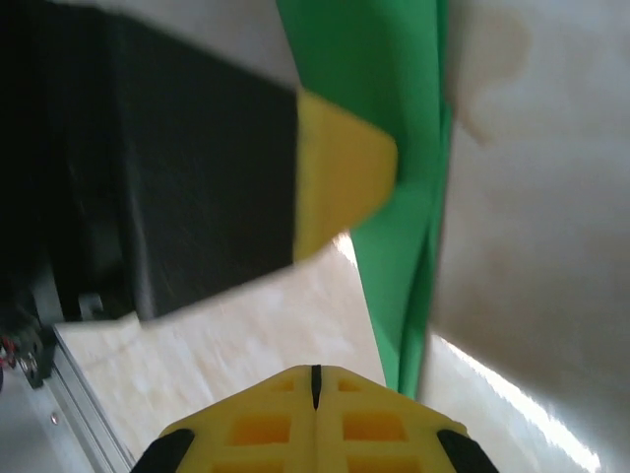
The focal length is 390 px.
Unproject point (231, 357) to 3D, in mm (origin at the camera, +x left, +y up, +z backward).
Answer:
(36, -50, -166)

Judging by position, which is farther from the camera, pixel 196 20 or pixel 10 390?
pixel 10 390

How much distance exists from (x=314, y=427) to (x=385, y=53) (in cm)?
9.2

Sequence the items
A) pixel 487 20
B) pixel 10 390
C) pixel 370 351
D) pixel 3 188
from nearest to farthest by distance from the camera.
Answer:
pixel 3 188 → pixel 487 20 → pixel 370 351 → pixel 10 390

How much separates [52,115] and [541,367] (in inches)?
4.63

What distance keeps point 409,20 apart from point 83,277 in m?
0.10

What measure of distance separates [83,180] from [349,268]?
0.252ft

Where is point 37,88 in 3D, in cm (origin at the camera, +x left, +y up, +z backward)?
(4.8, 2.7, -6.7)

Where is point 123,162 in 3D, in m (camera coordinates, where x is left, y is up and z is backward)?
(0.033, 0.014, -0.067)

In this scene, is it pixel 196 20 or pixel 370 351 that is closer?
pixel 370 351

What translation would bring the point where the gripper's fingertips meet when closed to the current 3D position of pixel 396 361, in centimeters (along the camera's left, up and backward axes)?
(-2.4, -0.1, -2.3)

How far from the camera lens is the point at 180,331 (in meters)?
0.19

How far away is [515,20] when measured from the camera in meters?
0.09

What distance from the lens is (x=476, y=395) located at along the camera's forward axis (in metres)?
0.10

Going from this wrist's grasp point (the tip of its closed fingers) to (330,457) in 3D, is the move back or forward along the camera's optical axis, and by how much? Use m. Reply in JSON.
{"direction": "back", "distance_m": 0.036}

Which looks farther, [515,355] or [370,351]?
[370,351]

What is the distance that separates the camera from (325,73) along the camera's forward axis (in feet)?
0.38

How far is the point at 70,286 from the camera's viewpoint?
0.263ft

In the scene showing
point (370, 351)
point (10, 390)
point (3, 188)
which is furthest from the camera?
point (10, 390)

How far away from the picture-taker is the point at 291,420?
0.222 feet

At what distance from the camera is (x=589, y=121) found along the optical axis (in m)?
0.08

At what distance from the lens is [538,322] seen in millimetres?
93

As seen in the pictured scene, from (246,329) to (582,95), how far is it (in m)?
0.13

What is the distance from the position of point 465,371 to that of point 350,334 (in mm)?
36

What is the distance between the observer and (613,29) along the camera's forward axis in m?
0.08

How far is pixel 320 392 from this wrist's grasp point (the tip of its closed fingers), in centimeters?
1.8

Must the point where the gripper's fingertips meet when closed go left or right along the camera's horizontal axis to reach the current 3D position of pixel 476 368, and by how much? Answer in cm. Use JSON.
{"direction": "right", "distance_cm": 4.3}
